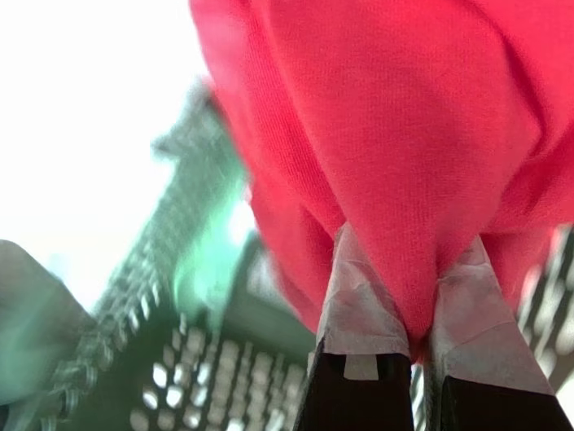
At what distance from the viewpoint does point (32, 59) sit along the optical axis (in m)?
0.530

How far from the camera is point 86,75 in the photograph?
0.534m

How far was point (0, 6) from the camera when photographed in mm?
520

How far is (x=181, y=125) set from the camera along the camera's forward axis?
0.546 m

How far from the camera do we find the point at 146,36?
1.731 feet

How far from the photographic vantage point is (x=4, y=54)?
1.734 feet

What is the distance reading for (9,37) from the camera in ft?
1.724

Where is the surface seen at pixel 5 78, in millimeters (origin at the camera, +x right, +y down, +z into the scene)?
(-259, -127, 533)

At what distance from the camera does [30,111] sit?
53.9 centimetres

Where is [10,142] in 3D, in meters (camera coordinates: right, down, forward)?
(-0.261, -0.069, 0.545)

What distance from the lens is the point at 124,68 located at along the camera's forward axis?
1.750 feet
